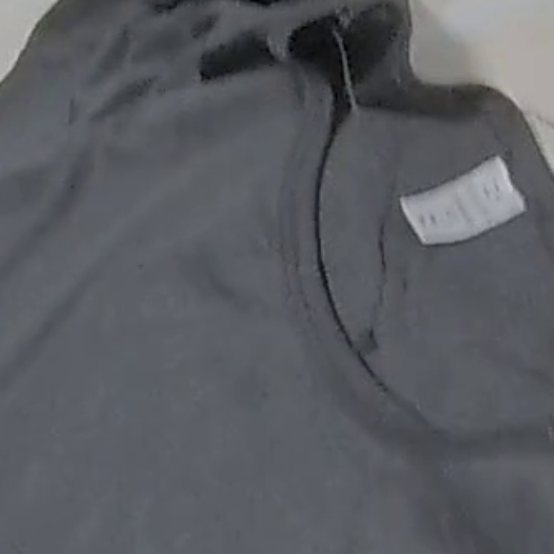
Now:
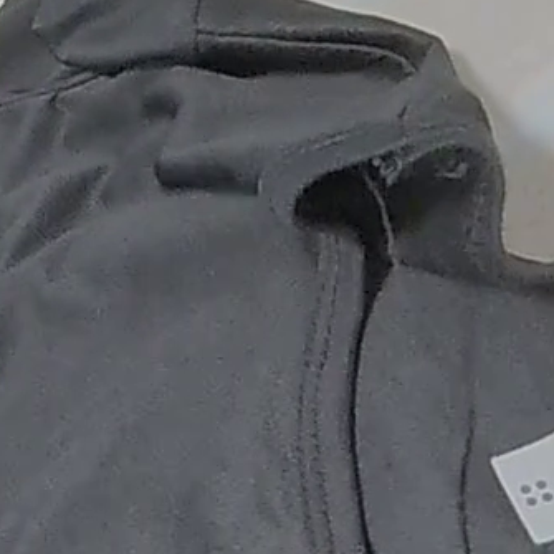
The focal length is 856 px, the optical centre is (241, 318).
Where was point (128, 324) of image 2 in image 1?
[170, 160]
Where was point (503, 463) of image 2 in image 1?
[408, 204]
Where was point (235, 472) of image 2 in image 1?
[237, 234]
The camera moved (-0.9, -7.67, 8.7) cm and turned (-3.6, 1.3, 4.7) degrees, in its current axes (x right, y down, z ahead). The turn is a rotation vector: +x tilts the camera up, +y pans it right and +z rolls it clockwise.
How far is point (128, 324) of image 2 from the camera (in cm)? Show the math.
In image 1: (170, 160)
Lens distortion: small
With the camera's turn undone = (170, 160) rotated by (3.6, -1.3, -4.7) degrees = (134, 111)
Disparity in y = 111 - 324 = -213 px
Pixels from centre = 111 - 318 = -207 px
Depth = (focal length * move down - pixels from centre * move ahead) / disparity = (856 * (-7.67) - (-207) * 8.7) / (-213) = (-6565.52 - (-1800.9)) / (-213) = -4764.62 / (-213) = 22.4 cm
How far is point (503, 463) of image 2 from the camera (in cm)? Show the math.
In image 1: (408, 204)
Lens distortion: too large to triangulate
Estimated depth: about 15.4 cm
